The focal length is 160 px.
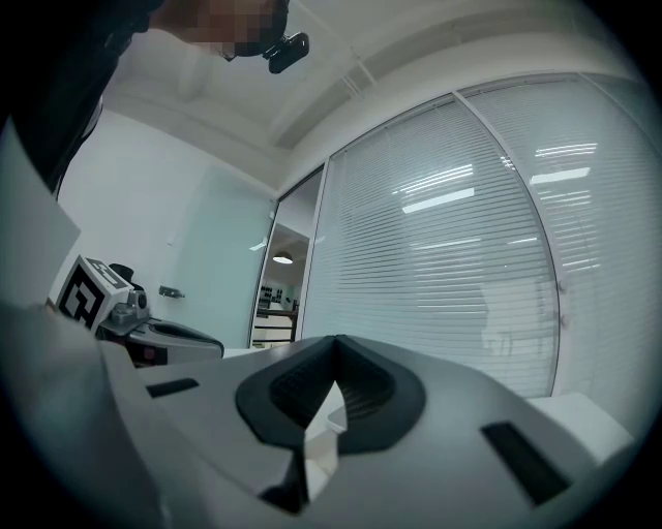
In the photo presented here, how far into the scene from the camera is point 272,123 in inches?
65.95

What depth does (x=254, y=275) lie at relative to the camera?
150.7cm

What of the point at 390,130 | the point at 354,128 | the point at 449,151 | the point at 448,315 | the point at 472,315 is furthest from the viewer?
the point at 354,128

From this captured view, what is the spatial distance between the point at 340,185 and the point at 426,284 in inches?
32.23

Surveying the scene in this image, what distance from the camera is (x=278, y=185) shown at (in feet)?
6.14

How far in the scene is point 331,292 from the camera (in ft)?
2.56

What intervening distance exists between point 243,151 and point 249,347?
2.31m

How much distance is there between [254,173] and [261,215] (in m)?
0.66

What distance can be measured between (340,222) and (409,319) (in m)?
0.62

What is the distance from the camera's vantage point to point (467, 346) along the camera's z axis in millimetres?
345

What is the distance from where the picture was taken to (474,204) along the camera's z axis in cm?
42.3

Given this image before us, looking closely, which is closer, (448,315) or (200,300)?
(448,315)

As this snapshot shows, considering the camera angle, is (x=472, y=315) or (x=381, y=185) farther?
(x=381, y=185)

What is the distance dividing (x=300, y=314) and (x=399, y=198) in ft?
2.67

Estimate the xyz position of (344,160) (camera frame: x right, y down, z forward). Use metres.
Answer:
(0.080, -0.741, 1.044)

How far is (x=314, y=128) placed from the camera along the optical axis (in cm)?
173.2

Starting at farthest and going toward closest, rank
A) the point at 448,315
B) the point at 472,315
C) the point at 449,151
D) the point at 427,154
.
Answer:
the point at 427,154, the point at 449,151, the point at 448,315, the point at 472,315

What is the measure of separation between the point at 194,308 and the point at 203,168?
132.3 centimetres

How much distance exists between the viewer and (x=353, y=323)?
64.7 cm

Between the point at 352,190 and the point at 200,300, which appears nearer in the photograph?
the point at 352,190

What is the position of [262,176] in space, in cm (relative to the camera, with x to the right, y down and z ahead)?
(-93.3, -109.3, 177.8)

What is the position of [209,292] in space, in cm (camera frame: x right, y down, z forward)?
(-112.0, 29.5, 116.8)

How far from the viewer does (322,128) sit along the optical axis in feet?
5.02
